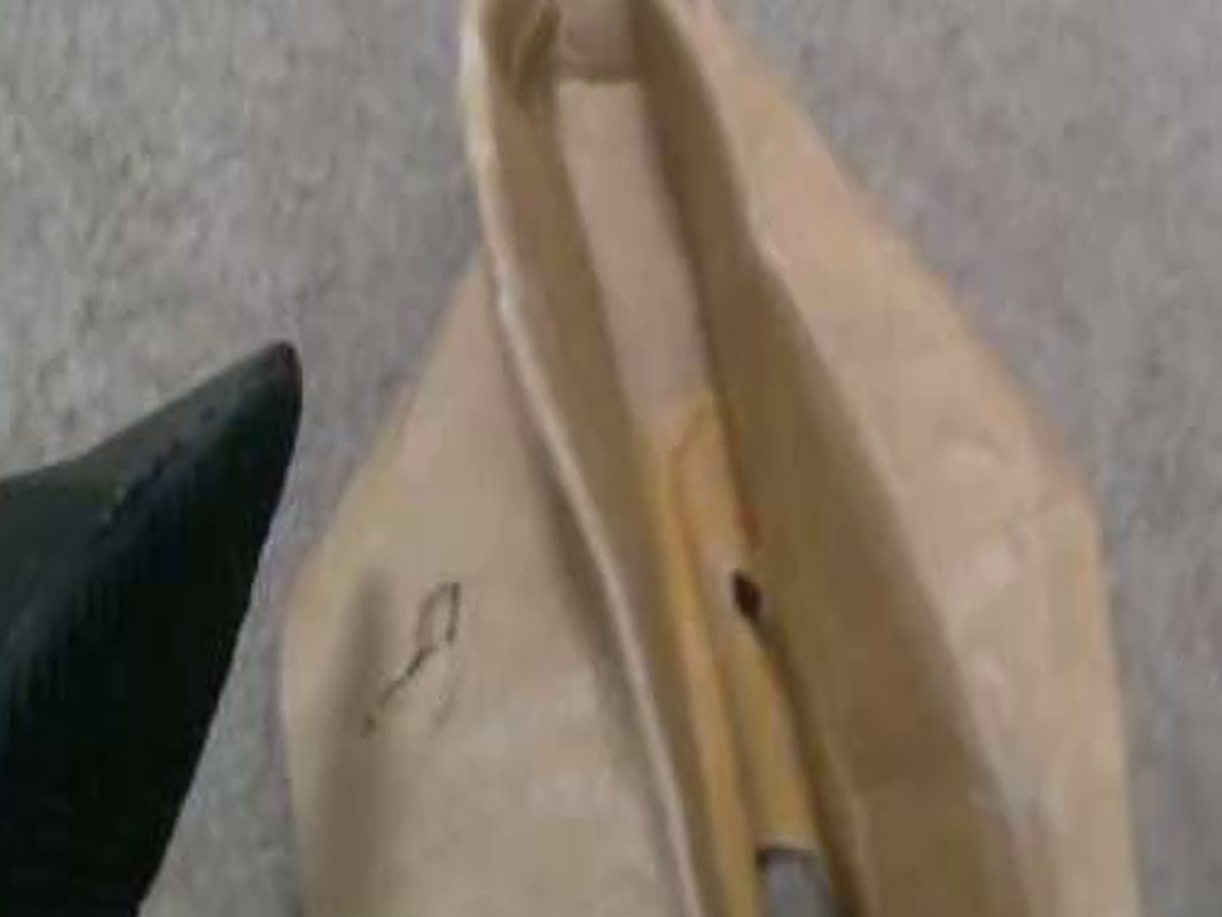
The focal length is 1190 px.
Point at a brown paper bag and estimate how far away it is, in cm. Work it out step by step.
Location: (701, 669)
Edge pixels: (343, 508), (1060, 454)
Size in the image = sqrt((1060 - 343)**2 + (508 - 454)**2) = 719 px
True size ~ 9.2 cm
Distance = focal length * true size / size in the image = 1190 * 9.2 / 719 = 15.2 cm
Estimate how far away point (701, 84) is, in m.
0.159
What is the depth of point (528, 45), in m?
0.161
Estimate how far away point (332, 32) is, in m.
0.185
